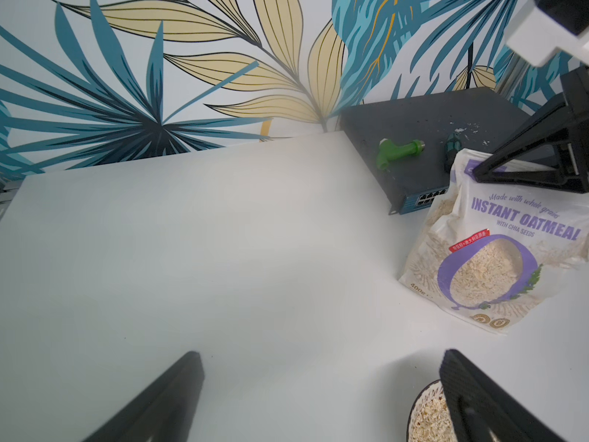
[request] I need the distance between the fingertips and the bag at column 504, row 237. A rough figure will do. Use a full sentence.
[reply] From the fingertips, the distance to the bag at column 504, row 237 comes to 25 cm.
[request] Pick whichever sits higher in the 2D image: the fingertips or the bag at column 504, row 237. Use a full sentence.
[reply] In the 2D image, the bag at column 504, row 237 appears higher than the fingertips.
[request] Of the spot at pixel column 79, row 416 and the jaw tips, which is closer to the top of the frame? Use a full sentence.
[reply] The jaw tips are closer to the top edge than the spot at pixel column 79, row 416.
